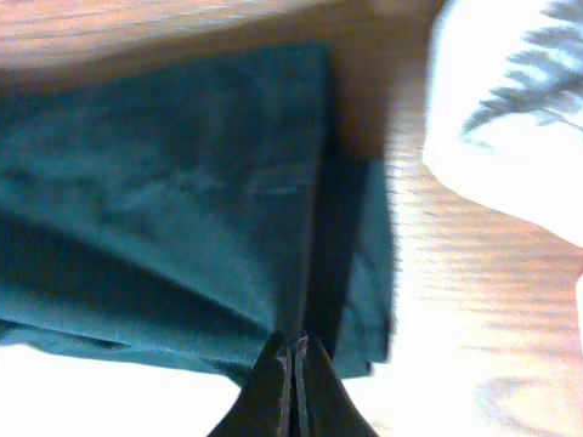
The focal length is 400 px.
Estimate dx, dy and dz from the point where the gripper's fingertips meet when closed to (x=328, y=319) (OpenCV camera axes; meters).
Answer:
(0.018, 0.014, 0.093)

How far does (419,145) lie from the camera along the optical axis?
14.3 cm

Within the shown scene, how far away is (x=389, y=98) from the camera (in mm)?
137

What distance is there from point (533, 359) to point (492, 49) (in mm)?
141

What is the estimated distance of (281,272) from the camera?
177 mm

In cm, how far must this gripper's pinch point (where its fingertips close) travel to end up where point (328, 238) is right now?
7.9

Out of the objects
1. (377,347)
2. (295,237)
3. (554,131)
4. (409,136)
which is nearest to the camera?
(554,131)

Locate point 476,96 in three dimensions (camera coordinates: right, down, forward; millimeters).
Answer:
(60, -39, 126)

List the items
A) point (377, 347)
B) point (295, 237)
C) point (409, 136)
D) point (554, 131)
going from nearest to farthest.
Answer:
point (554, 131) < point (409, 136) < point (295, 237) < point (377, 347)

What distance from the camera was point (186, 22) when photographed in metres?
0.137

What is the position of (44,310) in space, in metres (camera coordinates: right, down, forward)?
(-0.123, 0.046, 0.195)

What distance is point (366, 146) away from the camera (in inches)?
5.78

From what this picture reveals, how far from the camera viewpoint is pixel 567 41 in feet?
0.376

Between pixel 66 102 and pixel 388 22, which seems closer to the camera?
pixel 388 22

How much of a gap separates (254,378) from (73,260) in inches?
6.16

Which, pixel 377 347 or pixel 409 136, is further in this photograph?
pixel 377 347

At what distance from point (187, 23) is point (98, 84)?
4.6cm

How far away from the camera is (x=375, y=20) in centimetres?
12.6

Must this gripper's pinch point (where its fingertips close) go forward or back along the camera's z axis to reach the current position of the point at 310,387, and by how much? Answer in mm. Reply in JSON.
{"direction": "back", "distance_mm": 28}

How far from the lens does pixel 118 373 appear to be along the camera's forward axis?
0.801ft

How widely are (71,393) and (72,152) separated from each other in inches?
7.34

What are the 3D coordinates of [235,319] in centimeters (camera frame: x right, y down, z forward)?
(-2.8, 5.0, 19.5)

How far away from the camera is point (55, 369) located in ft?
0.842

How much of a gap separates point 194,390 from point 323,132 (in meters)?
0.178

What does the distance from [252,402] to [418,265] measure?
12.1 cm

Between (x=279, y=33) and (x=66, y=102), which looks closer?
(x=279, y=33)

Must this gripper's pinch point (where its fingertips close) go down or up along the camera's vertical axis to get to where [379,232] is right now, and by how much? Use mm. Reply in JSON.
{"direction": "up", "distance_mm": 29}
